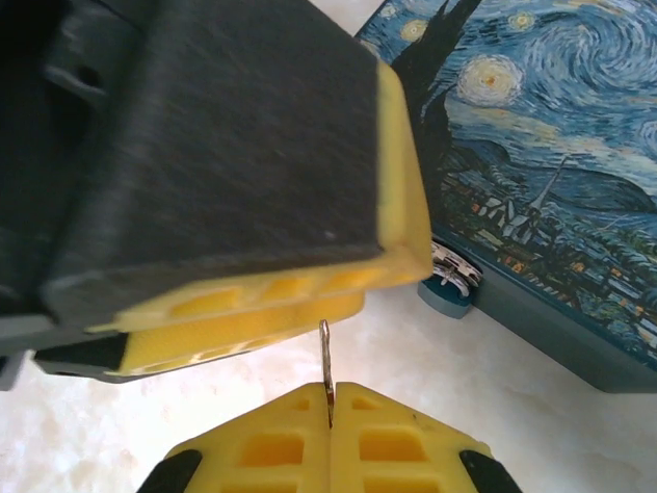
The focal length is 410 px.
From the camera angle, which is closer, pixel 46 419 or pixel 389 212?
pixel 389 212

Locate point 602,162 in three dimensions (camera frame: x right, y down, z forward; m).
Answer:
(0.089, -0.027, 0.132)

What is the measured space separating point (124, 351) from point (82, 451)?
0.185 meters

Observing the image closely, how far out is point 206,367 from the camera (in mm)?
220

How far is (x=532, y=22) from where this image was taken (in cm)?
15.6

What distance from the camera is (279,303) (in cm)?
6.9

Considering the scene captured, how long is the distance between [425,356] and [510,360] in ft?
0.127

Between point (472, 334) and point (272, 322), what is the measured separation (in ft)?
0.422

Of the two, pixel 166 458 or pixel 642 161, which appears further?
pixel 642 161

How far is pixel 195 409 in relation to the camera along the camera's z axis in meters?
0.214

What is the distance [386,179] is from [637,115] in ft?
0.410

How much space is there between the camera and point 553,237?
5.06 inches

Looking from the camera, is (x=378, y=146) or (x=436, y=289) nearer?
(x=378, y=146)

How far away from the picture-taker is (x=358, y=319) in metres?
0.210

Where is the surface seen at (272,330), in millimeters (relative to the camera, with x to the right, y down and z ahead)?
(-13, 20, 99)

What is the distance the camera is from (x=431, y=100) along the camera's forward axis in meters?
0.155

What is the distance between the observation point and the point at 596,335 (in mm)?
118
